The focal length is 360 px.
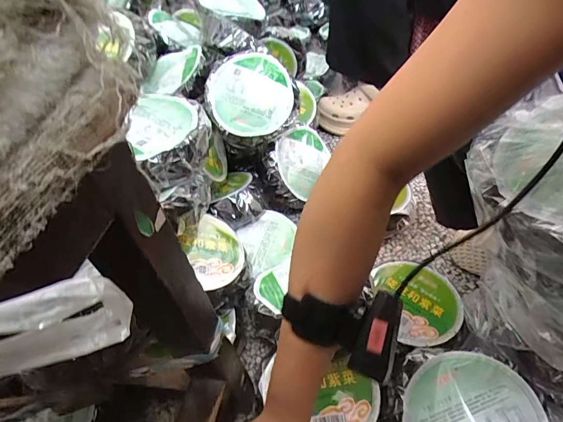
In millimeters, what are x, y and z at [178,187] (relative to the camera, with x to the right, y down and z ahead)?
(-133, -31, 467)

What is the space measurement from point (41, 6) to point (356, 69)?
916mm

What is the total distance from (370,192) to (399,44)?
0.797m

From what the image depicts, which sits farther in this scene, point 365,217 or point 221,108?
point 221,108

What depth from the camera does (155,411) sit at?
1.606ft

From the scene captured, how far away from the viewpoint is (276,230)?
25.36 inches

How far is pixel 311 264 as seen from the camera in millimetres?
300

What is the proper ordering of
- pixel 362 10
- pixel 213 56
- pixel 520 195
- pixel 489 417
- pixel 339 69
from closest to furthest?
pixel 520 195, pixel 489 417, pixel 213 56, pixel 362 10, pixel 339 69

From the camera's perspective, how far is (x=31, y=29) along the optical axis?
124 millimetres

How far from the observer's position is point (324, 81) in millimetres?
1106

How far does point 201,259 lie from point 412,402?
0.309 m

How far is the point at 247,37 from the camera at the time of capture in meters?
0.693

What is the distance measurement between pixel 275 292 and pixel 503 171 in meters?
0.302

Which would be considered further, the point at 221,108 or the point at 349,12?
the point at 349,12

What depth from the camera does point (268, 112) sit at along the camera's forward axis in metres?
0.646

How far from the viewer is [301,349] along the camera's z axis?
0.292 metres

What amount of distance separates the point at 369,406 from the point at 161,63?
733mm

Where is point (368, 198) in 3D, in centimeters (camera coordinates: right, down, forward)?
(6.8, -1.0, 28.3)

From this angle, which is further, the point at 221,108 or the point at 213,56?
the point at 213,56

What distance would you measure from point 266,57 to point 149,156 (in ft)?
1.124

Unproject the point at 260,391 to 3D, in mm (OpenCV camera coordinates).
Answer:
(-26, 221, 442)

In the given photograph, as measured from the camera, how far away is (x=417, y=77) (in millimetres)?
258

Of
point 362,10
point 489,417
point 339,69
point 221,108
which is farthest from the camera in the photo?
point 339,69
